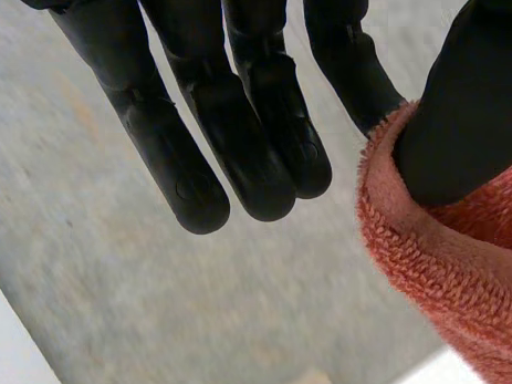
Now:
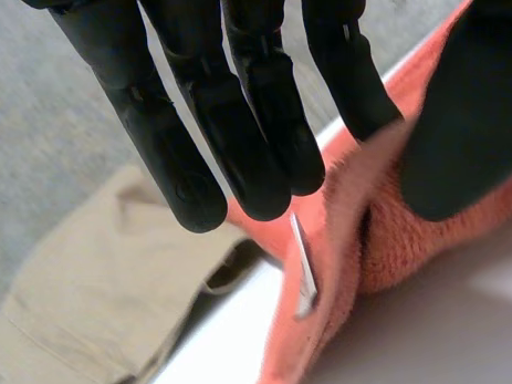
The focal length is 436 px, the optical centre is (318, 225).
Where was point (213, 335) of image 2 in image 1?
out of view
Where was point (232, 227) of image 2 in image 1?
out of view
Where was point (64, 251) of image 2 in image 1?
out of view
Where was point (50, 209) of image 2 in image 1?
[227, 371]
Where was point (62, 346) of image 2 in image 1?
out of view
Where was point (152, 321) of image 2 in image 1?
out of view
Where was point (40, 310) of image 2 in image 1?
out of view
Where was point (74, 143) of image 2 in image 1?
[258, 318]
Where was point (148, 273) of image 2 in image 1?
out of view
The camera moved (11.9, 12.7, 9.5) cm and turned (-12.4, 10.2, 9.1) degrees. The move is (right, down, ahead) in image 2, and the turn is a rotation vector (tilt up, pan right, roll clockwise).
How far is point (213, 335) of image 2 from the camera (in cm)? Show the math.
Same point in image 1: out of view, so can't triangulate
Depth by eye ≈ 29.8 cm
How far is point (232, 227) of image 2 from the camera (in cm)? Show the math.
Same point in image 1: out of view, so can't triangulate
Depth by eye ≈ 34.4 cm
